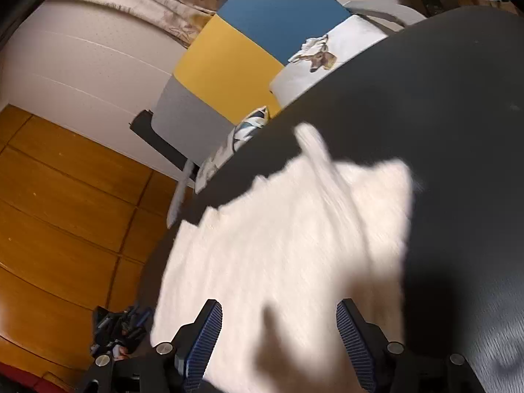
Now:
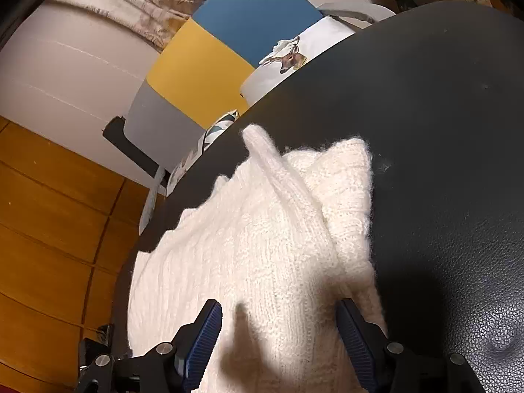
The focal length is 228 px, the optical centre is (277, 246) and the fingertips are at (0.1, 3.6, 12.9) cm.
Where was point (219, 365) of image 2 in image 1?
[250, 359]
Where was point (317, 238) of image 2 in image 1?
[358, 256]
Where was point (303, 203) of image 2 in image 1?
[347, 217]
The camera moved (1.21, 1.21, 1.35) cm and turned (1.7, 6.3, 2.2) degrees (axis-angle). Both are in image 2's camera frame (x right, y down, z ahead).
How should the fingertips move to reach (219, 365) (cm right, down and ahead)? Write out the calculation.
Same point in image 1: (250, 359)
Lens distortion: too large to triangulate
Depth by eye: about 15.0 cm
Right of the camera: about -4.3 cm
Down from the camera: about 9.0 cm
Offset = (right, down, depth) - fingertips = (-4.3, 9.0, 15.0) - (0.1, 3.6, 12.9) = (-4.4, 5.4, 2.1) cm
Between the fingers? no
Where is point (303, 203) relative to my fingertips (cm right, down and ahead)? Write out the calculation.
Same point in image 1: (347, 217)
Lens distortion: small
Without the rotation = (347, 217) rotated by (-1.7, -6.3, -2.2) degrees = (319, 222)
Parallax in y = 222 - 203 = 19 px
Pixels from centre = 222 - 246 = -24 px
Depth = (focal length * move down - pixels from centre * move ahead) / parallax = (228 * 1.21 - (-24) * 1.35) / 19 = (275.88 - (-32.4)) / 19 = 308.28 / 19 = 16.2 cm
Right of the camera = (x - centre x) * depth / focal length = (303 - 277) * 16.2 / 228 = 1.8 cm
Down from the camera = (y - centre y) * depth / focal length = (203 - 246) * 16.2 / 228 = -3.1 cm
Offset = (right, down, depth) - fingertips = (1.8, -3.1, 16.2) - (0.1, 3.6, 12.9) = (1.7, -6.7, 3.3) cm
Between the fingers? no
